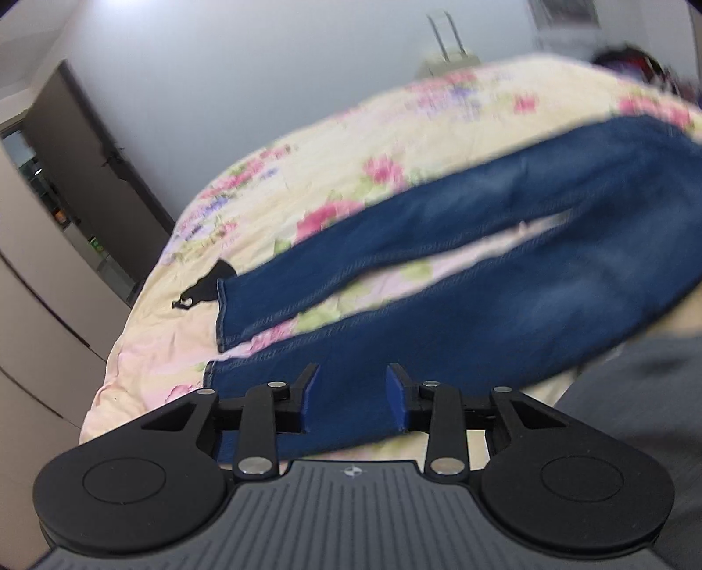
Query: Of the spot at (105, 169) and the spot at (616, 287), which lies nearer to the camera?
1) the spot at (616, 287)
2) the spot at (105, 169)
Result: 1
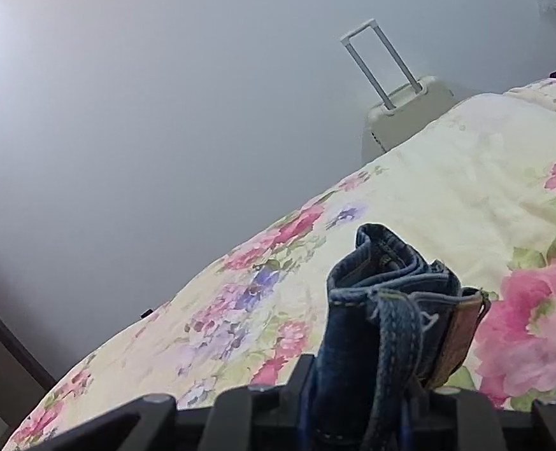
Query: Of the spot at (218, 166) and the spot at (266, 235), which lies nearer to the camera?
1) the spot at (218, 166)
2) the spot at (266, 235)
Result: 2
